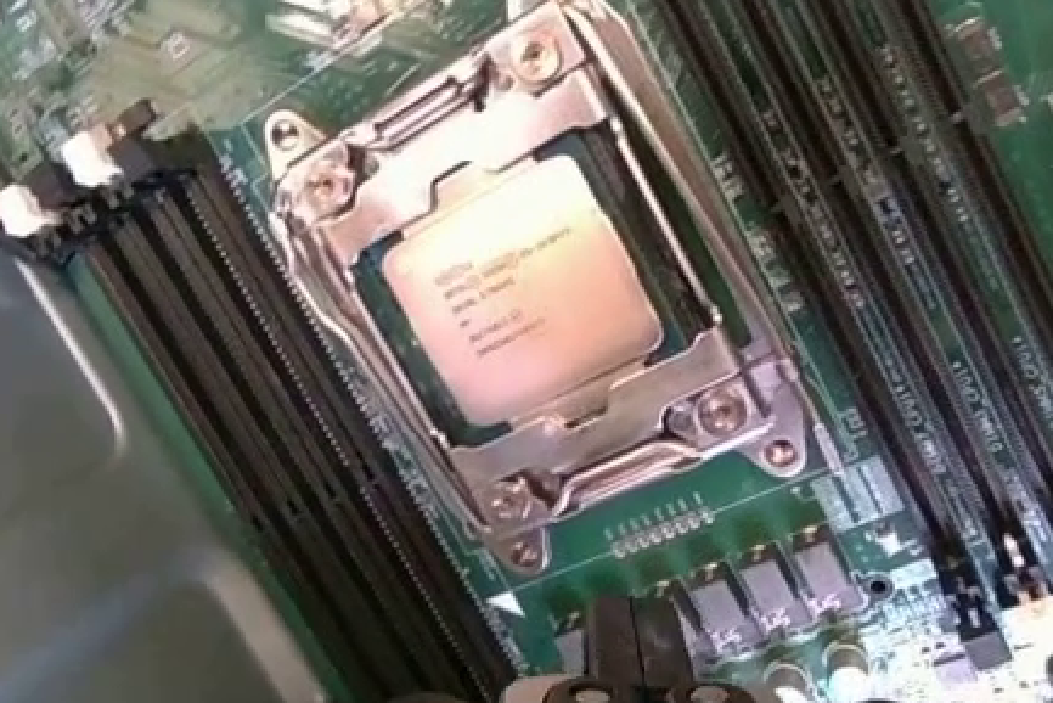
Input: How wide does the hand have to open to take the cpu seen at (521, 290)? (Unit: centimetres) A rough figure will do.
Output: 4 cm.
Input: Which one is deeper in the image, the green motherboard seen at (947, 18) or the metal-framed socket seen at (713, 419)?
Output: The metal-framed socket.
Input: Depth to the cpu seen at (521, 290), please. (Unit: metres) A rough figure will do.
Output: 0.17 m.
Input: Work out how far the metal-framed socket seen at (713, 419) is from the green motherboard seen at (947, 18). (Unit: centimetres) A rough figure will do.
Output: 8 cm.
